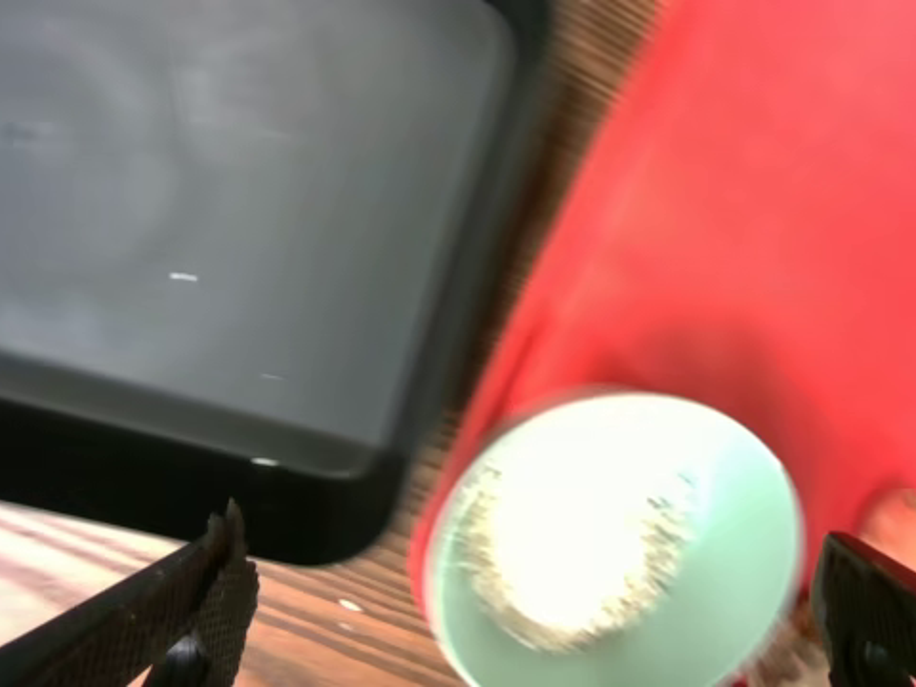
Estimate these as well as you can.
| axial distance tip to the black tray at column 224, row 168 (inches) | 4.8 |
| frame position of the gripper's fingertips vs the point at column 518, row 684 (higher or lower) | higher |
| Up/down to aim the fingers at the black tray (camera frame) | up |
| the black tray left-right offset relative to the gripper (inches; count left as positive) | 3.7 |
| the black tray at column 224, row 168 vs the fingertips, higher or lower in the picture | higher |
